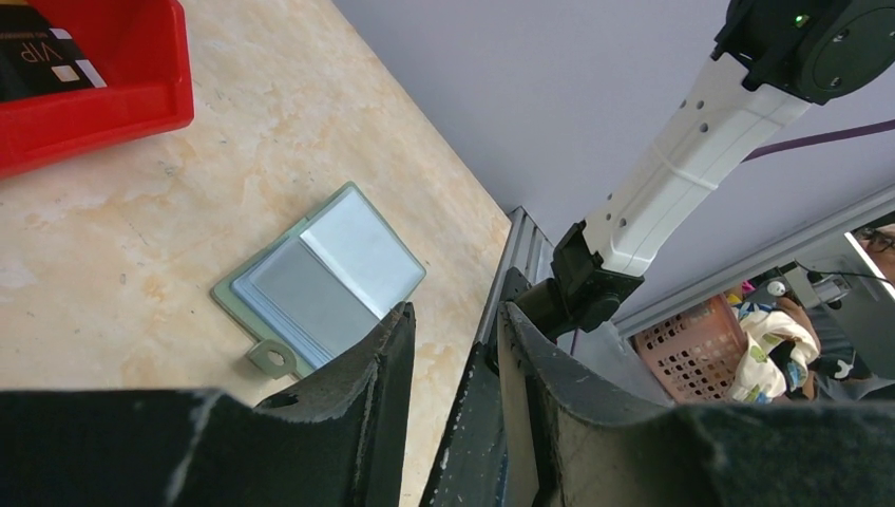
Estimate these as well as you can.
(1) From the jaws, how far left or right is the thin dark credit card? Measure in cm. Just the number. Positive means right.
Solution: -22.0
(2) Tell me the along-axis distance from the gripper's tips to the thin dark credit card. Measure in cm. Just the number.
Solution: 15.1
